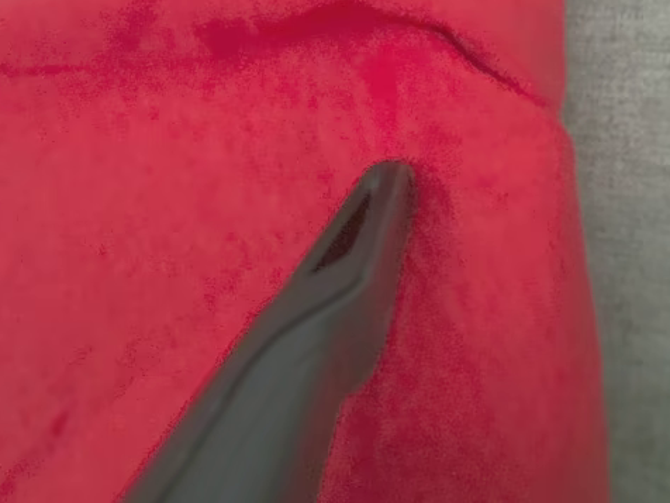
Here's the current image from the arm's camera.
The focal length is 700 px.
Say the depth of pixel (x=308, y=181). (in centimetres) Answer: 11.9 cm
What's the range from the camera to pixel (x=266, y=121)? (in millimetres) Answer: 124 mm
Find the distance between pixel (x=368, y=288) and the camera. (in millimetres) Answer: 87 mm
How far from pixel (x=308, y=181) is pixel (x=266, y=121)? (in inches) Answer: 0.5 in
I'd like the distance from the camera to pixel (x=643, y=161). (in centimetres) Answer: 11.1 cm
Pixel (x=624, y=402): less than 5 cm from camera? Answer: no
